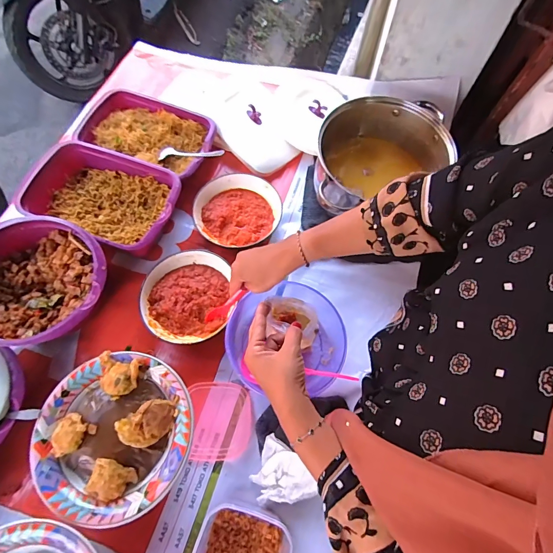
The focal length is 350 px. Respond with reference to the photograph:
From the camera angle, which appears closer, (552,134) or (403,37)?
(552,134)

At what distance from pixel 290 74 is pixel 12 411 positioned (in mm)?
880

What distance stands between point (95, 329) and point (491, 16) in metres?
0.887

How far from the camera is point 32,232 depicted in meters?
0.620

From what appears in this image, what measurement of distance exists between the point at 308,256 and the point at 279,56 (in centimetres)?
218.1

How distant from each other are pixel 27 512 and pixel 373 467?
533 millimetres

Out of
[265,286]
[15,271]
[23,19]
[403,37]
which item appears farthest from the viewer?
[23,19]

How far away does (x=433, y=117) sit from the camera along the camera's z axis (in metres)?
0.671

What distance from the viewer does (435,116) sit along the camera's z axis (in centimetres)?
67.2

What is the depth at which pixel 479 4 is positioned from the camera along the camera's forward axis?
60.3cm

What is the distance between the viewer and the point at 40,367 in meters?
0.598

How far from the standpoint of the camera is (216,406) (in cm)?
58.7

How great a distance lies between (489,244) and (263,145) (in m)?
0.585

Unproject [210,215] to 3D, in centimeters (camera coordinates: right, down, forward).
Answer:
(-13.3, -12.3, 71.2)

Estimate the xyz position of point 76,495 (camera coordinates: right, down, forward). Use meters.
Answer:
(-0.273, 0.298, 0.480)

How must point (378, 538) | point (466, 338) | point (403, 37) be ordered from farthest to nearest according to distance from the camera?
point (403, 37) → point (378, 538) → point (466, 338)

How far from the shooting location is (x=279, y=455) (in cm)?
52.5

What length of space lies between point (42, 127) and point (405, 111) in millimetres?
1672

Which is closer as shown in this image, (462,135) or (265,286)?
(265,286)

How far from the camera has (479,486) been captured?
19.8 cm

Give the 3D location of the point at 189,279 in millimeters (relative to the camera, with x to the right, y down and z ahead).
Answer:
(-158, 5, 642)

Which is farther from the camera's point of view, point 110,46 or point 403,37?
point 110,46

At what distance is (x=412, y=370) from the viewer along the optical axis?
0.325 metres
